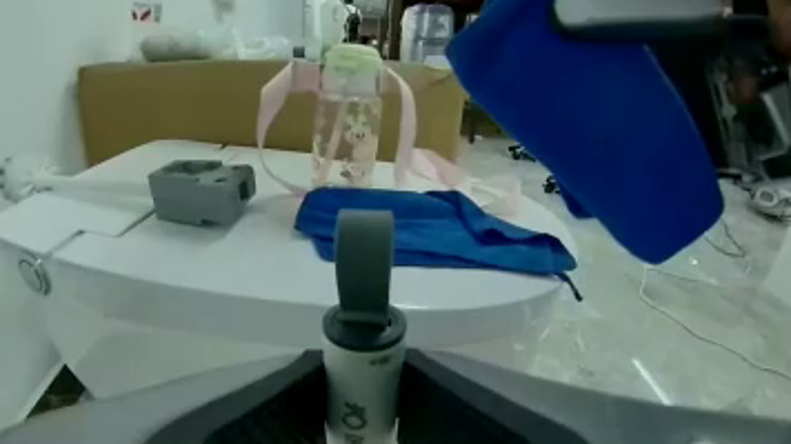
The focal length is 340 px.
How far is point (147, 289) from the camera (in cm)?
23.8
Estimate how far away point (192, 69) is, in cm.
58.4
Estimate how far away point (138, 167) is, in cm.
46.2
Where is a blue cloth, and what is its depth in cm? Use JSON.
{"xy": [598, 112], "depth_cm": 13.9}
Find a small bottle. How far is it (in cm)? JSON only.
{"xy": [352, 81], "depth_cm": 36.2}
